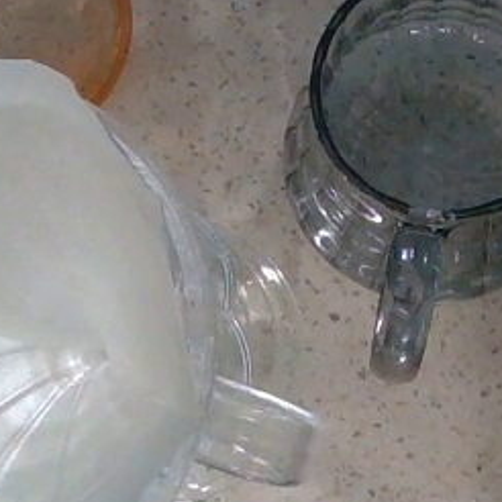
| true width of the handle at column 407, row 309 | 1.5 centimeters |
